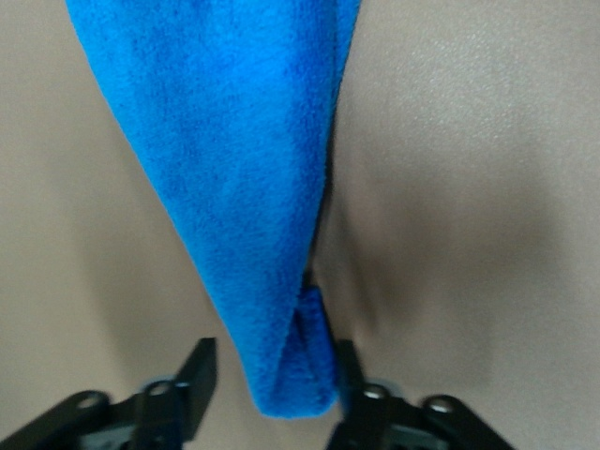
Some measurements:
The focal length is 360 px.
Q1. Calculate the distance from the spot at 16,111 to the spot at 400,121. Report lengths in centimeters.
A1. It comes to 20 centimeters.

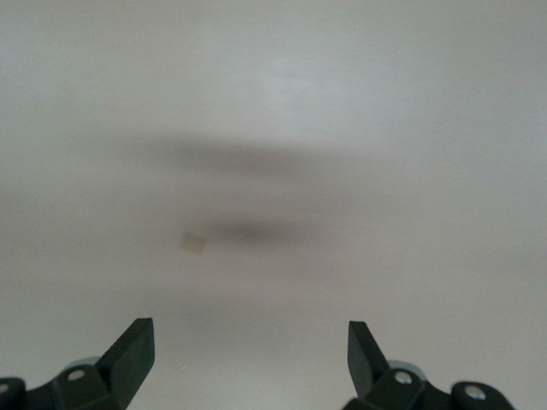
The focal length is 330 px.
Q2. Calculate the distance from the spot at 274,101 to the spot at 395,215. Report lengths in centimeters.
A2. It comes to 20 centimeters.

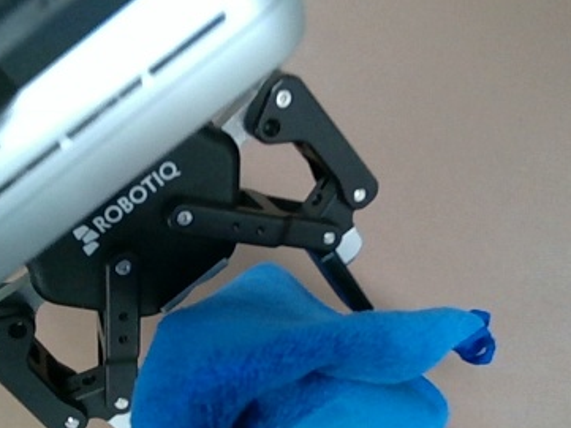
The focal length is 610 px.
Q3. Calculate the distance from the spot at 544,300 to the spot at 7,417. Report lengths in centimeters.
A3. It comes to 51 centimeters.

